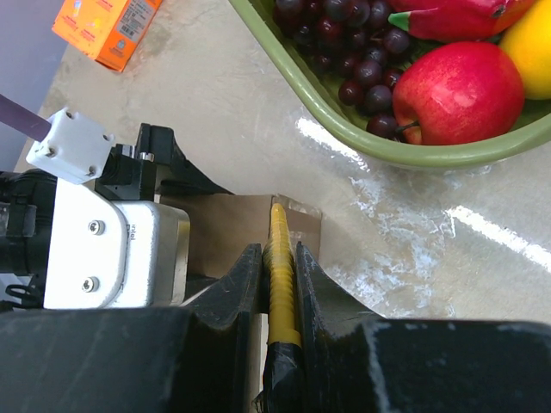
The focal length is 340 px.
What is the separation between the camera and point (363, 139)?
0.153m

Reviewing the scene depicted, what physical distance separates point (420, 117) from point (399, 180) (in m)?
0.096

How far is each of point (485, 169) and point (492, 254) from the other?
0.232 feet

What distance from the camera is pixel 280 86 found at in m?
0.359

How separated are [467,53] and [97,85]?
0.464 metres

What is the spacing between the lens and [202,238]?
251mm

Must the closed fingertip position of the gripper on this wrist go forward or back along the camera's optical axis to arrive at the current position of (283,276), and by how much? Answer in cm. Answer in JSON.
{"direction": "back", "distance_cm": 3.2}

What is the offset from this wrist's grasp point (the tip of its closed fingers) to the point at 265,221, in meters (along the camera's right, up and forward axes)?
(-0.010, 0.011, 0.083)

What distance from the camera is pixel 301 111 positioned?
0.347m

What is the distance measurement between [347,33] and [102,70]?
37.4cm

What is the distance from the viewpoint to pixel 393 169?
12.15 inches

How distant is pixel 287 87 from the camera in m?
0.355

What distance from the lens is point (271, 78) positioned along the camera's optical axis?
0.363 metres

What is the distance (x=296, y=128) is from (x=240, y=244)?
0.161 meters

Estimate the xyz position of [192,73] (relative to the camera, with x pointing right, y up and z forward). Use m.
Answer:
(-0.108, 0.166, 0.405)

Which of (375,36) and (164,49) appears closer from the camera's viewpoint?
(375,36)

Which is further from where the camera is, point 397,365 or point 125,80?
point 125,80

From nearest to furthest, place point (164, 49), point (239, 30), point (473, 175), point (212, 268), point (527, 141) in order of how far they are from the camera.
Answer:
point (527, 141)
point (212, 268)
point (473, 175)
point (239, 30)
point (164, 49)

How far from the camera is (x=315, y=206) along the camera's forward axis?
1.103 feet

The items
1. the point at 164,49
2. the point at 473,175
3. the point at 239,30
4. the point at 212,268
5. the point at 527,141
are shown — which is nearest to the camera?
the point at 527,141

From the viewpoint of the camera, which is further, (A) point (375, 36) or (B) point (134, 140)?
(B) point (134, 140)

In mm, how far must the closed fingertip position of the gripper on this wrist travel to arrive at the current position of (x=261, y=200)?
90

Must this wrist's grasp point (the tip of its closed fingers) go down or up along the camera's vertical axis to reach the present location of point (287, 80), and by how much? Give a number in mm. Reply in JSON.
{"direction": "up", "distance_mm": 84}

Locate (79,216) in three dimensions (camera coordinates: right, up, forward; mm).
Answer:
(-74, -2, 123)

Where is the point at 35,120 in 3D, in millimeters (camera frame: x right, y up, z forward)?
(-76, 28, 104)

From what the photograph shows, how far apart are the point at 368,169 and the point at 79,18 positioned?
0.412 m

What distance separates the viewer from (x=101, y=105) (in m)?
0.465
